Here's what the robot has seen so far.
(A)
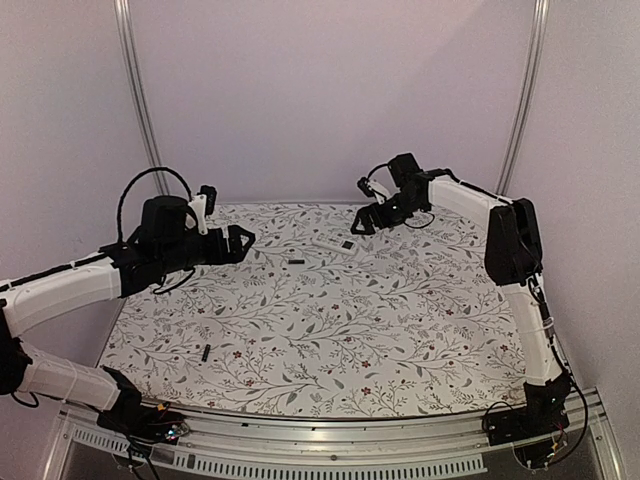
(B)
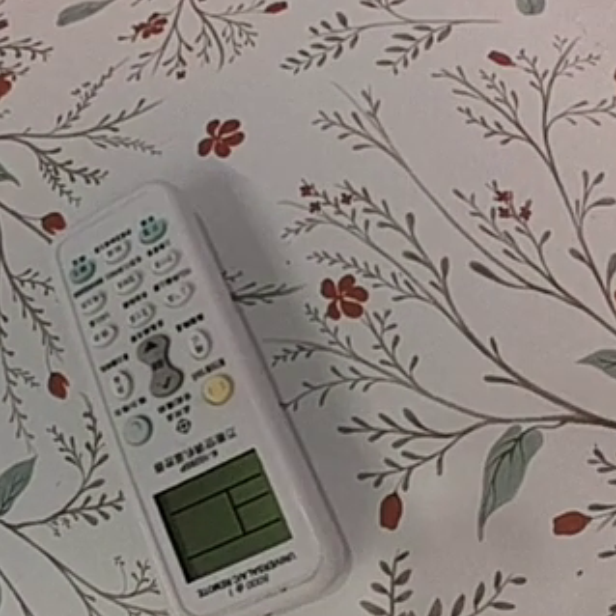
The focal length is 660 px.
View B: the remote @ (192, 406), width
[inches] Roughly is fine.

2

